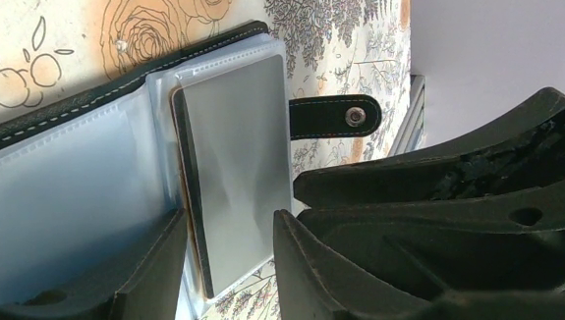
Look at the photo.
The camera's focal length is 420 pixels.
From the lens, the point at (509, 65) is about 20.7 inches away.
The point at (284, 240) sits 4.5 inches from the camera.
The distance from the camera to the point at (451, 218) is 6.2 inches.
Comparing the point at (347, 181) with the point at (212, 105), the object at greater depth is the point at (347, 181).
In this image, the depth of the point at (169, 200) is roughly 5.2 inches.
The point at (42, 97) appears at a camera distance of 3.9 inches.
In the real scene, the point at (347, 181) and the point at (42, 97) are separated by 5.2 inches, point to point.
